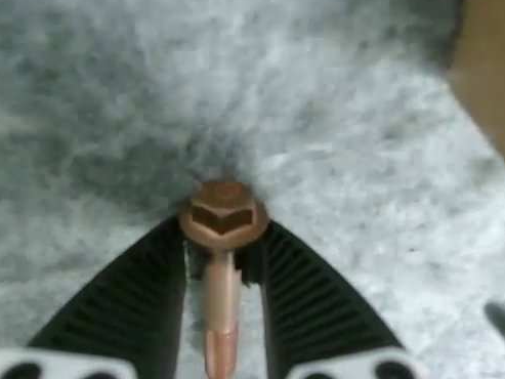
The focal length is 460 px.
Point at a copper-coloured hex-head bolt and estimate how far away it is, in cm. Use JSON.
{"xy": [224, 219], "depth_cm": 10.1}
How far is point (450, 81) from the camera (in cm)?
9.6
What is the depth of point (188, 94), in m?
0.095
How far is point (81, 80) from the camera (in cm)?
9.2
